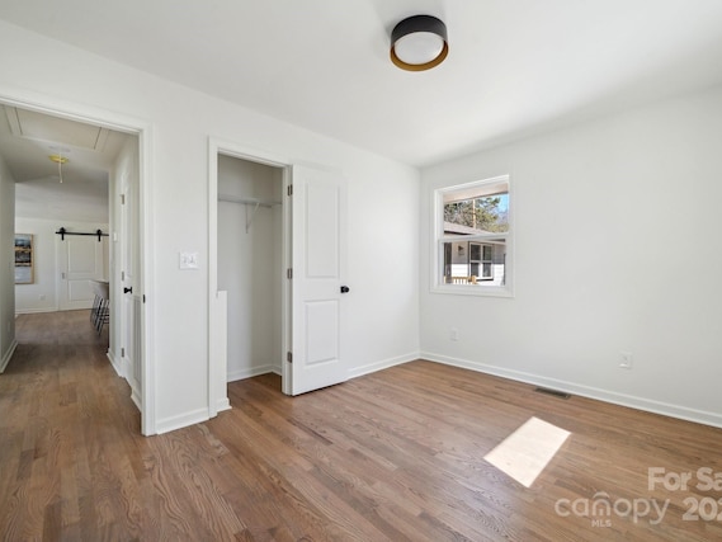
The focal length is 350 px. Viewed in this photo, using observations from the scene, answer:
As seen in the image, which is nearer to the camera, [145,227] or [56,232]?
[145,227]

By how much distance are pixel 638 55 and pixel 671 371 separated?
225 centimetres

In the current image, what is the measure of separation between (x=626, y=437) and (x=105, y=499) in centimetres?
308

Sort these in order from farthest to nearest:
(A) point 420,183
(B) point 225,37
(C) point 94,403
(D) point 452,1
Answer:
(A) point 420,183 → (C) point 94,403 → (B) point 225,37 → (D) point 452,1

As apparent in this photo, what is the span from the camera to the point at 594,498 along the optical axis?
169 centimetres

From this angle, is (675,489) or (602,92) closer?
(675,489)

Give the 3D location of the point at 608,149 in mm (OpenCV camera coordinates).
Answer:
(2097, -1029, 2881)

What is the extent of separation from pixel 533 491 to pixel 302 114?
3.06m

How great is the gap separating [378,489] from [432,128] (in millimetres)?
2864

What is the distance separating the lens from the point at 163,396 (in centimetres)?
248

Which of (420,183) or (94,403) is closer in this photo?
(94,403)

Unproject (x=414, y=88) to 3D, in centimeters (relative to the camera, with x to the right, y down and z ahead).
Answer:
(39, -132, 251)

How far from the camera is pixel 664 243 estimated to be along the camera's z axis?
2.61 meters

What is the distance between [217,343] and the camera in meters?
2.77

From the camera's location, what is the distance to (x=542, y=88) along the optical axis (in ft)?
8.07

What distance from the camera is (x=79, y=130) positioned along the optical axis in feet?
10.4

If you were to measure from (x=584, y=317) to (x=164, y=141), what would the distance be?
365 centimetres

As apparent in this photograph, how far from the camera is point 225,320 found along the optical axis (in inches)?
113

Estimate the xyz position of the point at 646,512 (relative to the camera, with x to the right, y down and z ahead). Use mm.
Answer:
(1337, 1128, 1586)

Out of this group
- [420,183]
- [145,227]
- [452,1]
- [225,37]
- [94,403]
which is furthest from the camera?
[420,183]

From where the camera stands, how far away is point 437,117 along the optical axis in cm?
296

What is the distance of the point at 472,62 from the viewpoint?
7.16 feet

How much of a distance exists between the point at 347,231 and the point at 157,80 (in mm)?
1910
